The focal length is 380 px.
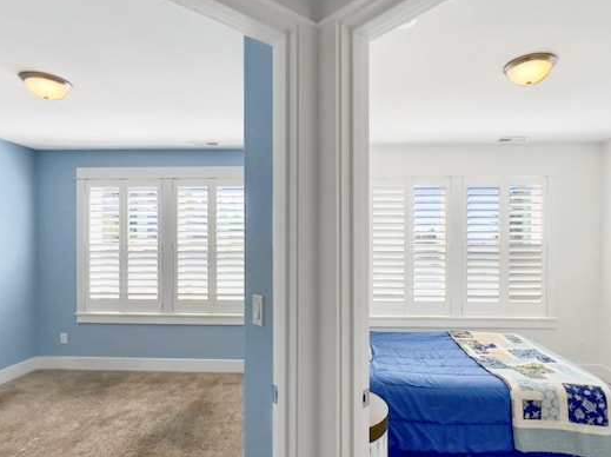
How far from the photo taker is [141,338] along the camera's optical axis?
4134mm

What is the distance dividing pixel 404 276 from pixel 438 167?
3.93ft

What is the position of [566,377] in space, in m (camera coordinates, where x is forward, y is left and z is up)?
(2.22, -1.60, -0.91)

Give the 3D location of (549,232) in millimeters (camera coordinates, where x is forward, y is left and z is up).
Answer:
(3835, -2516, -48)

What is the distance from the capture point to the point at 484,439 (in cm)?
207

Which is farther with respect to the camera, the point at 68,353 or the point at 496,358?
the point at 68,353

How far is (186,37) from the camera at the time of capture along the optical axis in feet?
6.60

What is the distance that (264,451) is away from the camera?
55.3 inches

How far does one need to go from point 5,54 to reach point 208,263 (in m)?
2.43

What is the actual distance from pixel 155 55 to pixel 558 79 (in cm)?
246

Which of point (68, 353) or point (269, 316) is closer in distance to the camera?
point (269, 316)

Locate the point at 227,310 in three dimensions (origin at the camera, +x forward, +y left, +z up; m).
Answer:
(4.10, 0.84, -0.90)

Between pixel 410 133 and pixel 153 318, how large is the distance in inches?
129

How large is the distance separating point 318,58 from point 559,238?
3.75m

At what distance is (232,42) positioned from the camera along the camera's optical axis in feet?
6.78

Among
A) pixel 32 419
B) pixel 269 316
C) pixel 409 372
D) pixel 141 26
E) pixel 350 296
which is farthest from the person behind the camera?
pixel 32 419

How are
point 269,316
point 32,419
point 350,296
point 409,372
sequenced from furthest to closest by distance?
point 32,419 > point 409,372 > point 269,316 > point 350,296

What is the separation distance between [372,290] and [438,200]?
117cm

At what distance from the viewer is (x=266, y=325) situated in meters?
1.38

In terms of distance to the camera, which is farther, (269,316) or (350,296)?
(269,316)

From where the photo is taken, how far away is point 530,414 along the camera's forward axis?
2050 mm

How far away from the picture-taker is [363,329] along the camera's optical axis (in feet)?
3.77

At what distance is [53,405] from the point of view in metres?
3.21
